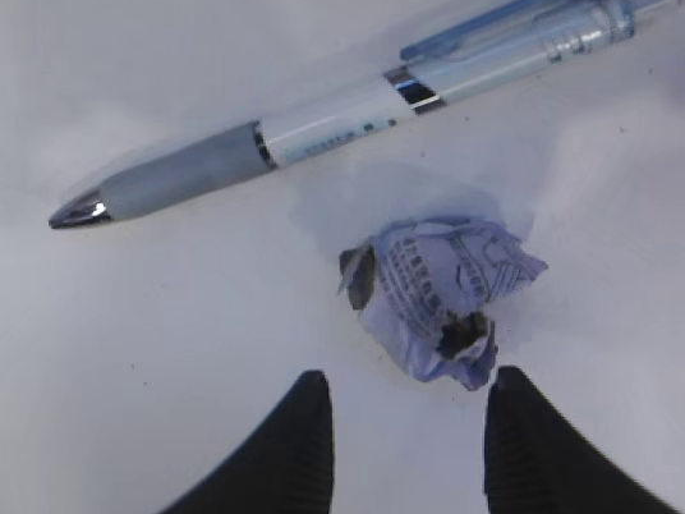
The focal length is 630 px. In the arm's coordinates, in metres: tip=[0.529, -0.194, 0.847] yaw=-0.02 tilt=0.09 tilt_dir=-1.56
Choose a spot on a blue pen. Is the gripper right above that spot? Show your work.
Blue pen: at (571, 18)
Where the gripper would land: (402, 311)
Offset right in the picture ≈ 0.036 m
Offset up in the picture ≈ 0.061 m
Picture right, in the arm's axes = (cos(yaw), sin(yaw)) = (cos(-0.02), sin(-0.02)) = (1.000, -0.020)
Picture up, in the arm's axes = (-sin(yaw), cos(yaw)) = (0.020, 1.000)
Move = offset right × picture right + offset up × picture up = 0.036 × (1.000, -0.020) + 0.061 × (0.020, 1.000) = (0.037, 0.060) m
New position = tip + move = (0.529, -0.194) + (0.037, 0.060) = (0.566, -0.134) m
Distance to move = √(0.037² + 0.060²) = 0.070 m
Lined up (within 0.02 m)? 0.070 ≥ 0.02, so no
